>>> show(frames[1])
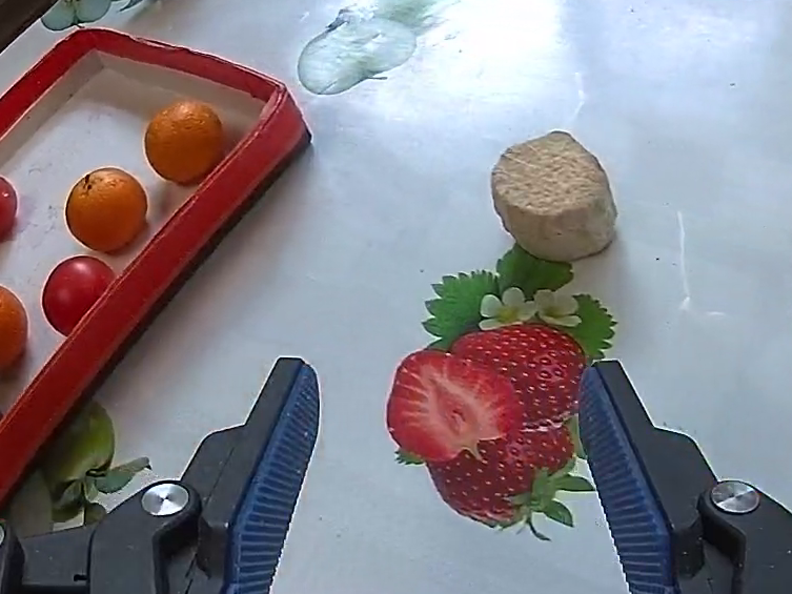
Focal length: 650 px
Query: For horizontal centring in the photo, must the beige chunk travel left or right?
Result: left
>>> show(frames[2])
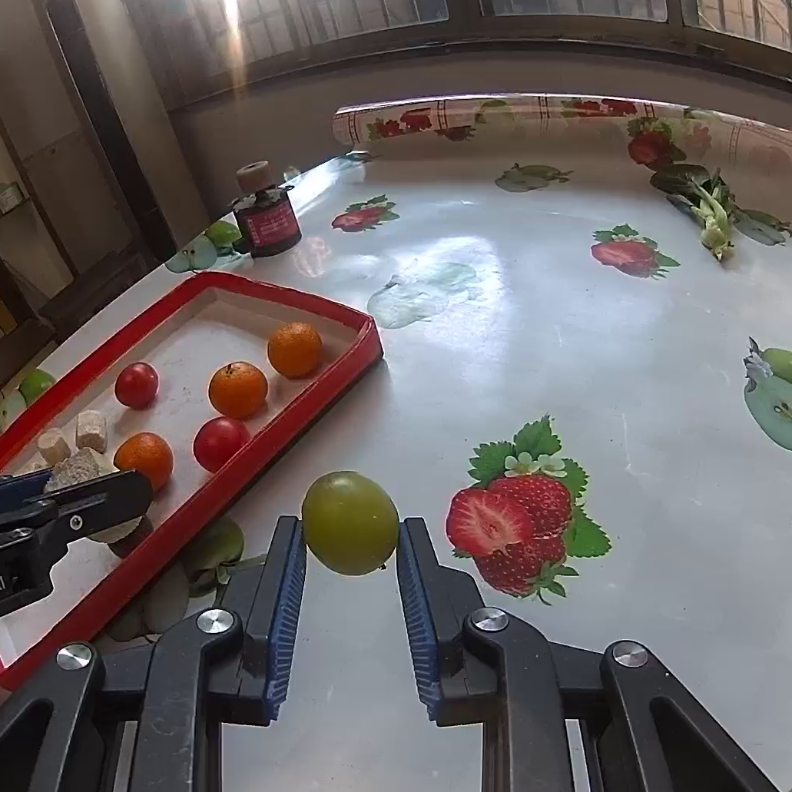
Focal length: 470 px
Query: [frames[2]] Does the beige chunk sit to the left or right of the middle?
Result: left
